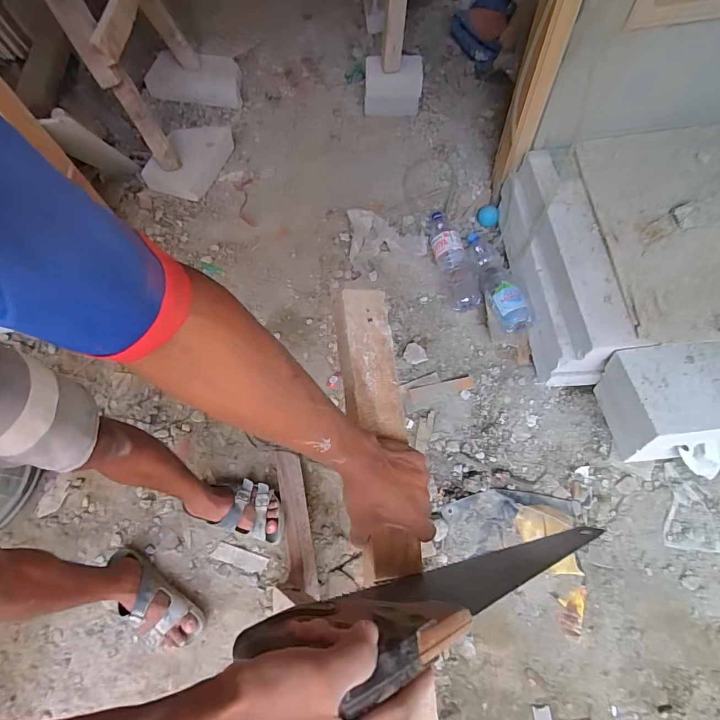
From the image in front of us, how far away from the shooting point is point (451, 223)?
1332mm

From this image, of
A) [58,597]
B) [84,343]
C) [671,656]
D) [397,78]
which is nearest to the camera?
[84,343]

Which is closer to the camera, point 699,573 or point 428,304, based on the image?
point 699,573

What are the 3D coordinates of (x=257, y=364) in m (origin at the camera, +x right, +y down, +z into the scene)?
(-0.072, 0.003, 0.291)

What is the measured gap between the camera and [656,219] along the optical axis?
0.974 m

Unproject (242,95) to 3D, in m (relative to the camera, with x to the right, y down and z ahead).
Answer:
(-0.473, -1.070, 1.667)

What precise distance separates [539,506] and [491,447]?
0.169 metres

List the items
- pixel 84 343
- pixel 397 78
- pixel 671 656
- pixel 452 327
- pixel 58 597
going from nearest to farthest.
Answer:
pixel 84 343 < pixel 58 597 < pixel 671 656 < pixel 452 327 < pixel 397 78

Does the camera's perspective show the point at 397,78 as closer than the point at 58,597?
No

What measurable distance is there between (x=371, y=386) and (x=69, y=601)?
0.692m

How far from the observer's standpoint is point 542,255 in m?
1.044

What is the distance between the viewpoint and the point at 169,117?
1.619 metres

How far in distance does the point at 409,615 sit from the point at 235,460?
2.665 ft

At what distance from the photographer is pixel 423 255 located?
128.0 cm

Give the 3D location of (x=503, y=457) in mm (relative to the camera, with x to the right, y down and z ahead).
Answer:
(360, 244, 1034)

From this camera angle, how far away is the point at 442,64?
1.679 m

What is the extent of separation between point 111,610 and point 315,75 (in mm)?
1922

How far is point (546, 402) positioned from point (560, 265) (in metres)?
0.348

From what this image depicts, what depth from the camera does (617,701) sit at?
81.9 centimetres

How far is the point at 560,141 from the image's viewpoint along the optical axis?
1110 mm

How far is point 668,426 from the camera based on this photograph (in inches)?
31.42

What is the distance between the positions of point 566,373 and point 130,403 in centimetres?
114.8

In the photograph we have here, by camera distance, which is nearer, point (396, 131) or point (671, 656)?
point (671, 656)
